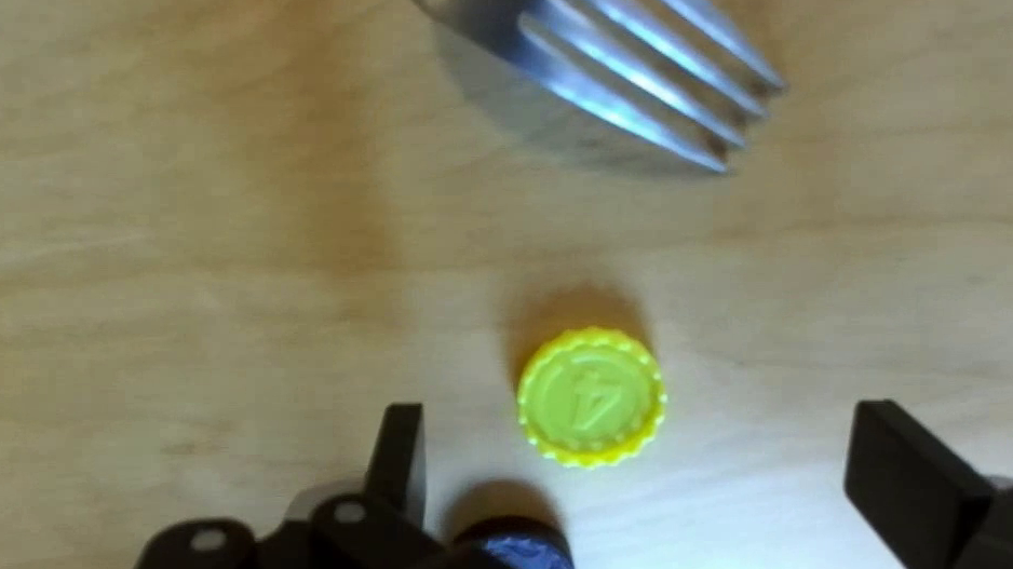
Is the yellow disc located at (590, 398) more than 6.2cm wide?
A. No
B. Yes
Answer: A. No
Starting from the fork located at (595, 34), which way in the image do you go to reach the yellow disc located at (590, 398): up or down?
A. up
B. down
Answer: B. down
